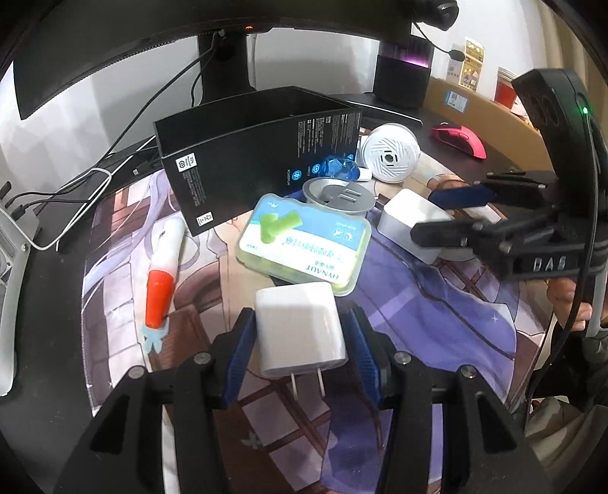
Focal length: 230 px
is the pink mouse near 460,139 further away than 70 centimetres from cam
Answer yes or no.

no

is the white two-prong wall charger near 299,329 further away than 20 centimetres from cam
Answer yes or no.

no

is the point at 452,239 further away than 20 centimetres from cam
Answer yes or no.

no

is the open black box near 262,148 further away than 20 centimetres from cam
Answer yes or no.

no

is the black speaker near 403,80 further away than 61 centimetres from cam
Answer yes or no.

no

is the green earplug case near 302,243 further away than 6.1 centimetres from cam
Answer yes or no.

yes

